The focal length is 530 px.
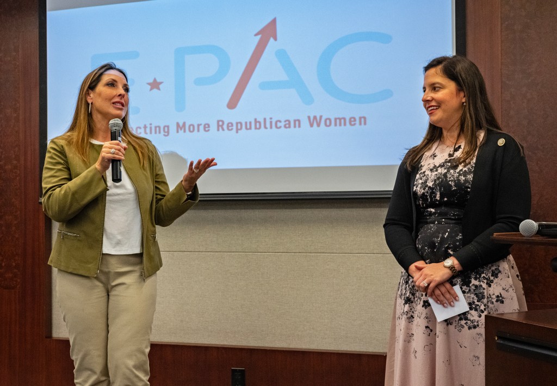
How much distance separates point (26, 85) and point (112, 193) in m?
1.46

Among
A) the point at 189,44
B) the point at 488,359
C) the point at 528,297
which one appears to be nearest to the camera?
the point at 488,359

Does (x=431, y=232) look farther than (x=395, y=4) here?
No

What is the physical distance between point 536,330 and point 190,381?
210cm

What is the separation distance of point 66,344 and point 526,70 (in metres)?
2.82

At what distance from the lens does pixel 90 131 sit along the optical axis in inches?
85.0

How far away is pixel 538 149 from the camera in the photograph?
8.09 ft

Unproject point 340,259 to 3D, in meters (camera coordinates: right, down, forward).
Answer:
(0.32, 0.35, 2.74)

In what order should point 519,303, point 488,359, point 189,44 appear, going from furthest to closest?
point 189,44 → point 519,303 → point 488,359

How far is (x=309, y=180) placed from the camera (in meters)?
2.74

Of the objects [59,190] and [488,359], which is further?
[59,190]

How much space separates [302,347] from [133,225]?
1.20 m

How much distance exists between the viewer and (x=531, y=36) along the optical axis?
249 cm

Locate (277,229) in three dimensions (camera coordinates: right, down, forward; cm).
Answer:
(-1, 20, 280)

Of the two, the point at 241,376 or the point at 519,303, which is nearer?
the point at 519,303

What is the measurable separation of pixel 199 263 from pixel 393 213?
1323 mm

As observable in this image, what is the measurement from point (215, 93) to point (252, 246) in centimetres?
86

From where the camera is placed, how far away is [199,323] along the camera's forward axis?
9.47ft

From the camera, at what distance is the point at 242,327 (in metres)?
2.83

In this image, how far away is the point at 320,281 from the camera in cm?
276

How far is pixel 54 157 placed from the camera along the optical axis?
204cm

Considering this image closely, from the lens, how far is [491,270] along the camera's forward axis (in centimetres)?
169

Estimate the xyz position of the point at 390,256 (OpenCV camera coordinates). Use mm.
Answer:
(574, 326, 2689)
